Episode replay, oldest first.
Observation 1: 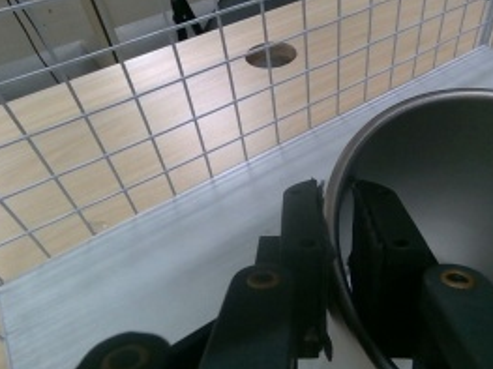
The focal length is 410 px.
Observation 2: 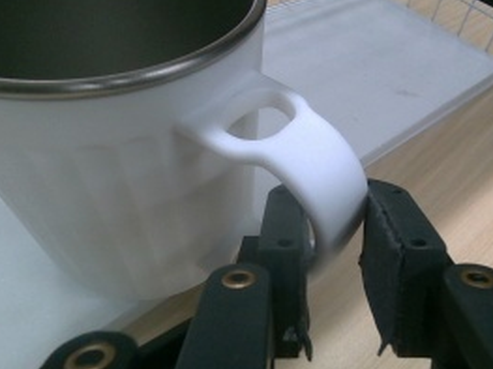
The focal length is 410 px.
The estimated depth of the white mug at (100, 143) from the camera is 88 millimetres.
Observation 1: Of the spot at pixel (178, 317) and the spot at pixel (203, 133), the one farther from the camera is the spot at pixel (203, 133).
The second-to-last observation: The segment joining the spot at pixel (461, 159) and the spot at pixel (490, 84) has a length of 174 millimetres.
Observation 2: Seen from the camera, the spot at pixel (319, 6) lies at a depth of 314 millimetres.
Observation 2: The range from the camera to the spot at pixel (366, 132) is 224 millimetres.
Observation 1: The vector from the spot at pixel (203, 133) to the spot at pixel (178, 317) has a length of 150 millimetres.
